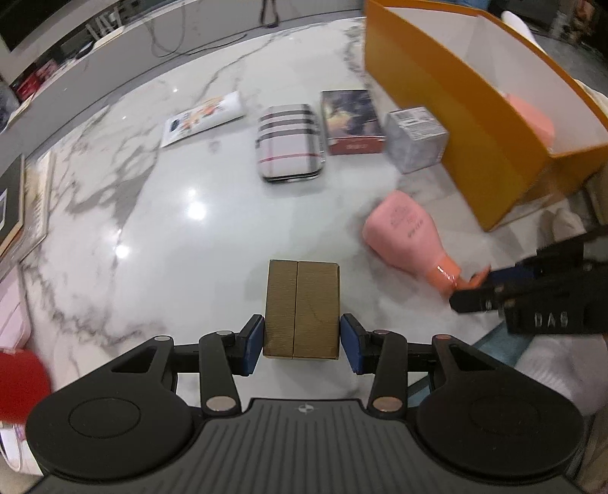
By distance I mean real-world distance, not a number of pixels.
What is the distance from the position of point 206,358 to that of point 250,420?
3.5cm

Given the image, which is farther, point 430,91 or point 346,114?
point 346,114

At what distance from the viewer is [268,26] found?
47.70 inches

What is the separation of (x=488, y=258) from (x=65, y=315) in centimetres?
44.5

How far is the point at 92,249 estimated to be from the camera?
259 millimetres

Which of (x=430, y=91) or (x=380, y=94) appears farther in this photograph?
(x=380, y=94)

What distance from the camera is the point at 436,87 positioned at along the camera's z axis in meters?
0.216

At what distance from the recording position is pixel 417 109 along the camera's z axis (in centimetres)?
23.6

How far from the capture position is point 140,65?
1.104m

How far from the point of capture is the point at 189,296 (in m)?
0.230

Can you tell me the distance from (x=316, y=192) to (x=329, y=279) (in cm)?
13.6

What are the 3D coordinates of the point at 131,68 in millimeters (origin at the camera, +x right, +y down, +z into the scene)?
(-951, -1007, 1089)

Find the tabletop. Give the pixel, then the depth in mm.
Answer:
[182,243], 251 mm

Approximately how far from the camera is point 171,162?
29.5 centimetres

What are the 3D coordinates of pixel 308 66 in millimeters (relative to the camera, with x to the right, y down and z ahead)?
(5, -273, 351)

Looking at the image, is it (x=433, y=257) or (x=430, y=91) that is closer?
(x=433, y=257)

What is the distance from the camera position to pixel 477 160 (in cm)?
20.5

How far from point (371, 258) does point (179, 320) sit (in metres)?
0.172
